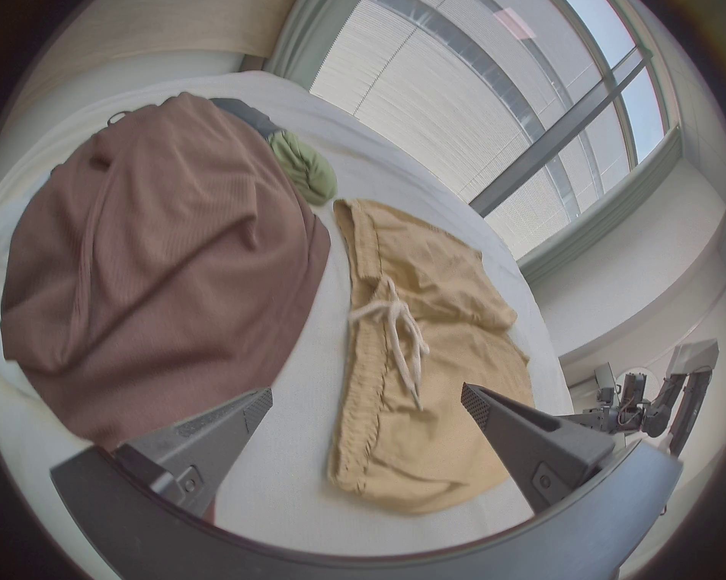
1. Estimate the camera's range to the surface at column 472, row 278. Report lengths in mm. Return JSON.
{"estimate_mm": 409}
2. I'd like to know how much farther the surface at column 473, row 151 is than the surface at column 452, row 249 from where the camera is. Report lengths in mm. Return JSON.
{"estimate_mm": 615}
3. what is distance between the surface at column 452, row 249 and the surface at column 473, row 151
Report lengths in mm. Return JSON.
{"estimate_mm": 1154}
